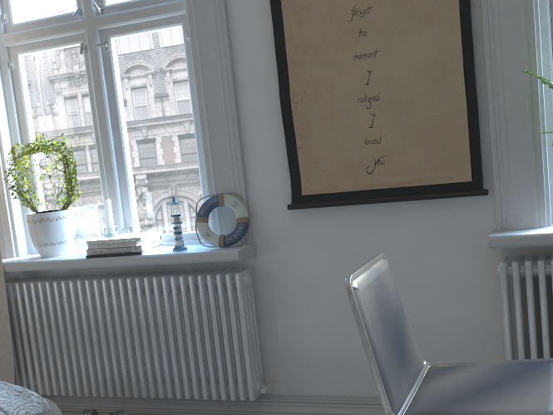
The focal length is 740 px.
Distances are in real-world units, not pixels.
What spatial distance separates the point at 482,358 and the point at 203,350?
1155 mm

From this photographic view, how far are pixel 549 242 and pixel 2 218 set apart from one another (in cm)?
248

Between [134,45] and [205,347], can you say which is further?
[134,45]

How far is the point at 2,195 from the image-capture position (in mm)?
3540

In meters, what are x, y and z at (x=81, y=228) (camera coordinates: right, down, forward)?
(-0.94, 0.10, 3.57)

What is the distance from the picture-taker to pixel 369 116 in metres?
2.85

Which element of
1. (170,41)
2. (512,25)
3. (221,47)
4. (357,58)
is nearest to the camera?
(512,25)

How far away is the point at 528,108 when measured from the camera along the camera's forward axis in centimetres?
265

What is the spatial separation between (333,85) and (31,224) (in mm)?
1537

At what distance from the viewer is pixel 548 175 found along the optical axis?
2679 millimetres

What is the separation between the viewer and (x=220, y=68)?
3.06 metres

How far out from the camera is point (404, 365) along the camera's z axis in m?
2.01

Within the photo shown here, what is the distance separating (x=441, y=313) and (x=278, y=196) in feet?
2.64

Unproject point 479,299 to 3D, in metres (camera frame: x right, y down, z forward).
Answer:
(0.78, 0.35, 2.81)

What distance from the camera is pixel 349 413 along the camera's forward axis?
9.84 feet

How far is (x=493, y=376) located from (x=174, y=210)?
161 centimetres

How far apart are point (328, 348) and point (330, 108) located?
3.22ft

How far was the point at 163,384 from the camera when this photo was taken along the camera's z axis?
10.5ft

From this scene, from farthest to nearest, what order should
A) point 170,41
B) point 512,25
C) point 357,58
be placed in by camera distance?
point 170,41 > point 357,58 > point 512,25

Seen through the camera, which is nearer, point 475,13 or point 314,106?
point 475,13

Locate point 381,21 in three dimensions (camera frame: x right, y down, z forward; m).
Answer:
(0.39, -0.69, 2.79)

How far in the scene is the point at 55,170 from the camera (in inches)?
141

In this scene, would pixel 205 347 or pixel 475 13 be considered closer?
pixel 475 13
